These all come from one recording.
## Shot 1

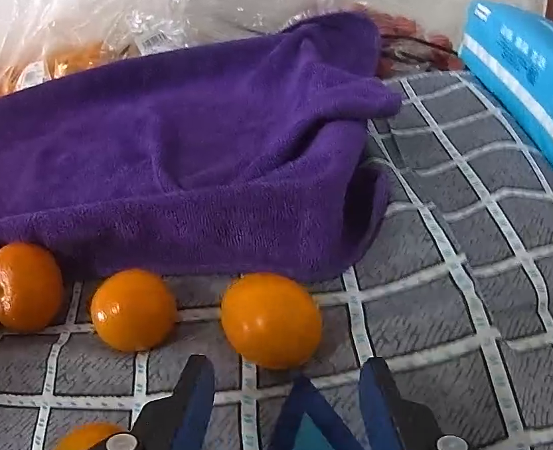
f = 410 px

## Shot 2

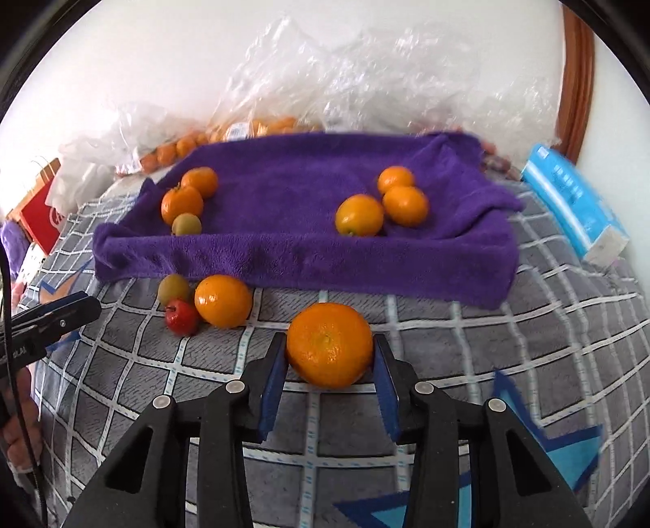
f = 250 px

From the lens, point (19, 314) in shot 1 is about 15 cm away.
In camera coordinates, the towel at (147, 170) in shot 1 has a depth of 23 cm.
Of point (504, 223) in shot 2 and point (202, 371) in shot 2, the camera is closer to point (202, 371) in shot 2.
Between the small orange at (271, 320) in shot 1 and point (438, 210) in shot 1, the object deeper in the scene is point (438, 210) in shot 1.
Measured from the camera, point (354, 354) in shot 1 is 14 cm away.
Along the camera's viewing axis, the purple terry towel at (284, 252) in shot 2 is 14 cm out.
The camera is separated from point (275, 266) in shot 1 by 16 cm.
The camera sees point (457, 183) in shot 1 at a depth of 20 cm.
